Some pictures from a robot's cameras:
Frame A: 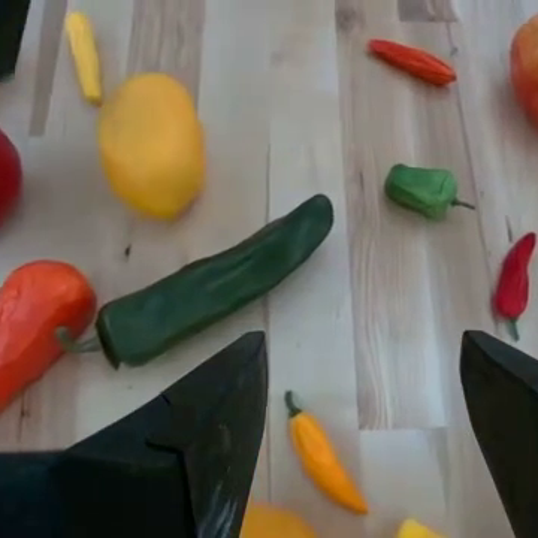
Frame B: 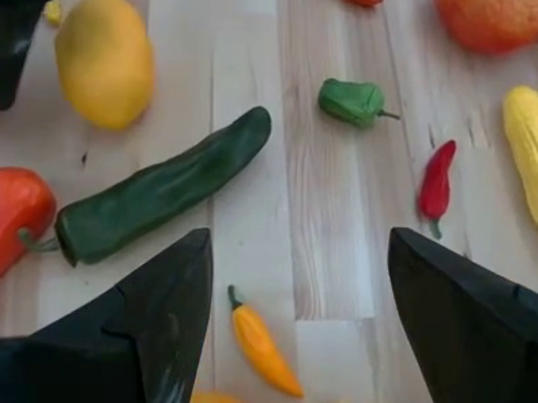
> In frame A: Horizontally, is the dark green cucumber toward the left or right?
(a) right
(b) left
b
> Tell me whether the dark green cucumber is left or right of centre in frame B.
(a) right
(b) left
b
